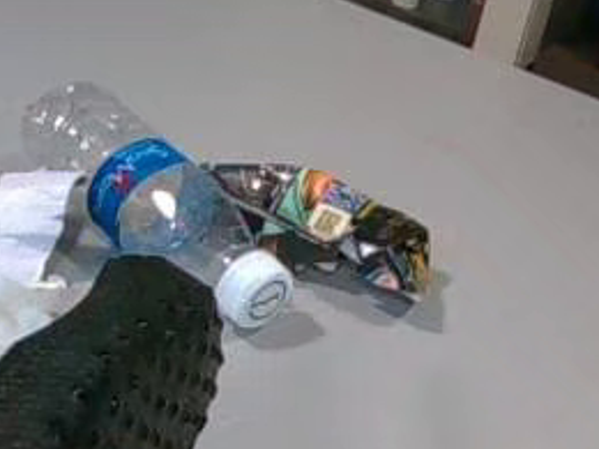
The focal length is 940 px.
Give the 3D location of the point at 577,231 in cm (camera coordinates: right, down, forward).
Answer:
(15.5, 0.4, 50.7)

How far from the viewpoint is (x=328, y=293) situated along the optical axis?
41.2 centimetres

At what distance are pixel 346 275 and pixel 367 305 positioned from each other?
0.022 meters

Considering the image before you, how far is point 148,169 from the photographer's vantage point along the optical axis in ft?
1.291

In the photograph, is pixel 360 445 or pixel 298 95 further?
pixel 298 95

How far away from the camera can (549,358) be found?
398 millimetres

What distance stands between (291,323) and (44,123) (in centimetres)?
13.7

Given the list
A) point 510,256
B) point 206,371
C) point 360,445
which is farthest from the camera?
point 510,256

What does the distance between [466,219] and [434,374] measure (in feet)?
0.456

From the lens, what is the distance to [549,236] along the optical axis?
496 mm

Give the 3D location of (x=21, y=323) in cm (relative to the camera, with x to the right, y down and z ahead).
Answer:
(-9.0, 3.3, 32.8)

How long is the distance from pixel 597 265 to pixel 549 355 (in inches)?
3.91

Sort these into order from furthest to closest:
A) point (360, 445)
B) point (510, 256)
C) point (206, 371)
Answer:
point (510, 256), point (360, 445), point (206, 371)

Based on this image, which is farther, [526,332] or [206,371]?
[526,332]

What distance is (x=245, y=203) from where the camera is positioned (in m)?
0.428

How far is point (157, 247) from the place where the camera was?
1.258 ft

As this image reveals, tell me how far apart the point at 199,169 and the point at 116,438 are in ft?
1.061

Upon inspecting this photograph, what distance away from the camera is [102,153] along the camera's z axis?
40.8 centimetres

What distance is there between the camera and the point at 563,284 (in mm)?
454

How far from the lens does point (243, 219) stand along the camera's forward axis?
0.389 m

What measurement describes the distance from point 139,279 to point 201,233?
0.965 feet

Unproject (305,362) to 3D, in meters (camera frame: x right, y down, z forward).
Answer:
(0.003, 0.054, 0.370)

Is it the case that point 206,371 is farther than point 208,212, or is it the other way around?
point 208,212
